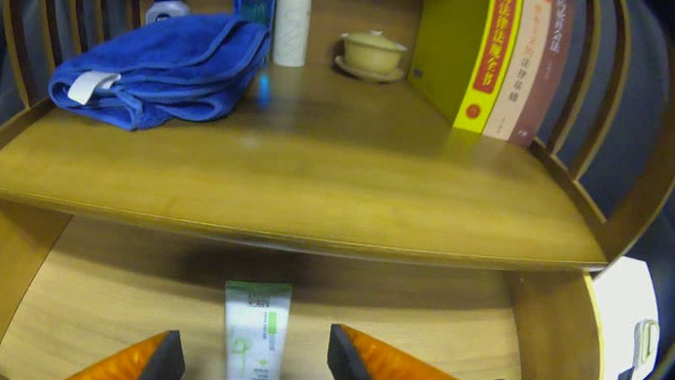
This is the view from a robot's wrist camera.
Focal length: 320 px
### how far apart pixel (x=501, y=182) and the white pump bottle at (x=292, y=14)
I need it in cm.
About 38.1 cm.

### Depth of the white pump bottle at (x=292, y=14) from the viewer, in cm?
About 40.8 cm.

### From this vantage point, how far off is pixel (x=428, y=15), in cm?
About 39.7 cm.

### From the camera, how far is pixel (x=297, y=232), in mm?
About 171 mm.

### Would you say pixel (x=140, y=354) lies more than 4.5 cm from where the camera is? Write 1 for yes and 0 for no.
1

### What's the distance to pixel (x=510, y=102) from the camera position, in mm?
About 339 mm.

